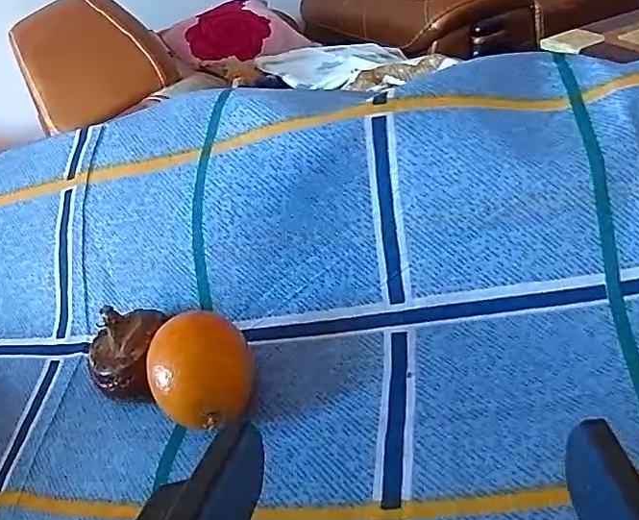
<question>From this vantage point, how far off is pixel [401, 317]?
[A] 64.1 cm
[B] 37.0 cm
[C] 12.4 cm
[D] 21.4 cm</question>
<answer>[D]</answer>
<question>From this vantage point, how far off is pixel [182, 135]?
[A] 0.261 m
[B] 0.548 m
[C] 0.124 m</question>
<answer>[A]</answer>
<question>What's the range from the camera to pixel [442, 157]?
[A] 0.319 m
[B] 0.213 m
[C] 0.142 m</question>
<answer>[B]</answer>
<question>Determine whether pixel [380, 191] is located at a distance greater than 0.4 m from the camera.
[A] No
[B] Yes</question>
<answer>[A]</answer>
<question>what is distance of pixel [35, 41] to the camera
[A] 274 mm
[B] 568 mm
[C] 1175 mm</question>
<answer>[C]</answer>
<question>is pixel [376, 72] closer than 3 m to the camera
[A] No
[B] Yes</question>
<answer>[B]</answer>
